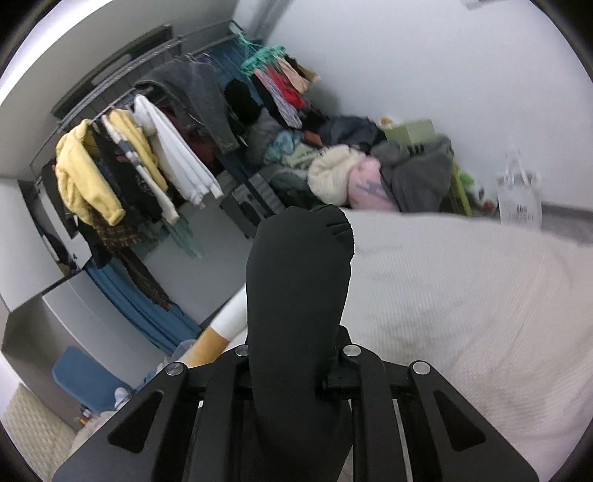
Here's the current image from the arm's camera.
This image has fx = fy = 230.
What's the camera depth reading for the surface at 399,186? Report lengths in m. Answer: 1.0 m
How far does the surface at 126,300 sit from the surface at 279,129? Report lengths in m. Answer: 1.9 m
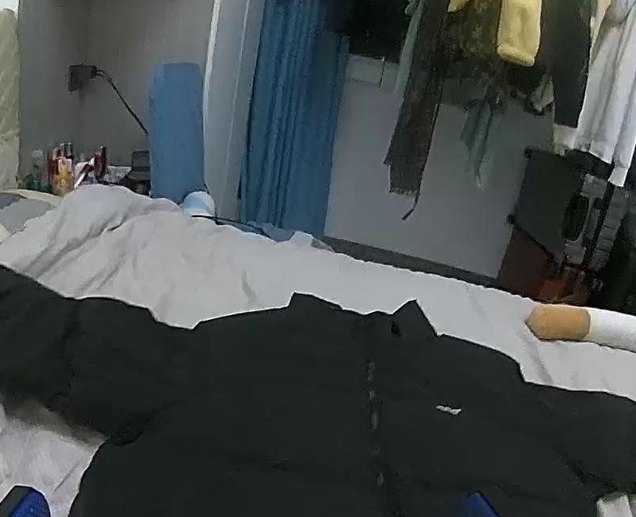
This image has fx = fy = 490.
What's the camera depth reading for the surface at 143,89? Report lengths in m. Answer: 1.5 m
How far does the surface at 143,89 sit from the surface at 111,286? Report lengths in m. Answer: 1.0 m
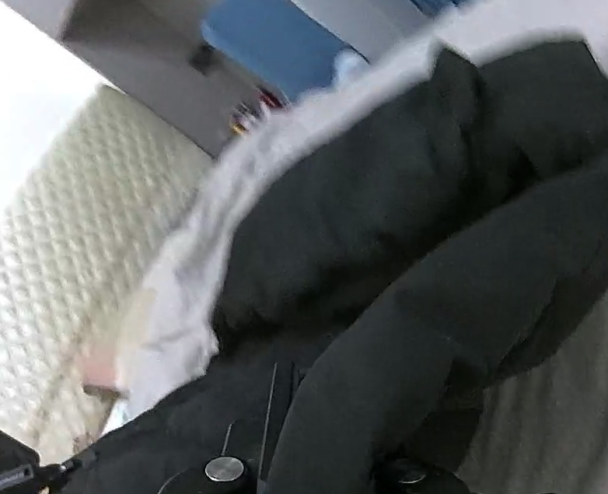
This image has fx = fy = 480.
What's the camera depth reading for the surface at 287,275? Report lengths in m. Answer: 0.4 m
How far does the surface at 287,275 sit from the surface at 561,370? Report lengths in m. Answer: 0.3 m
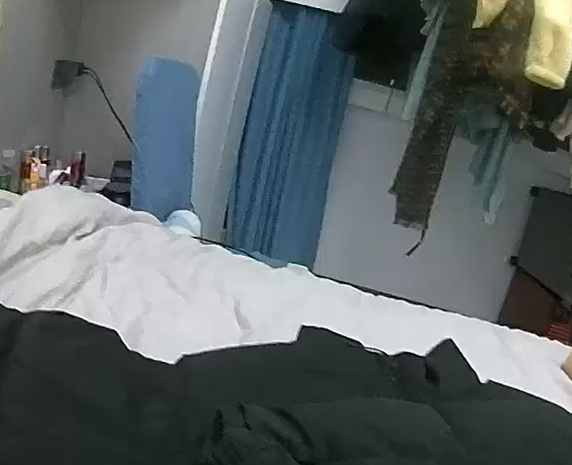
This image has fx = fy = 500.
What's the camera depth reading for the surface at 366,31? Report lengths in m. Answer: 1.7 m
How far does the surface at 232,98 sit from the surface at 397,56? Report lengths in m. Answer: 0.6 m
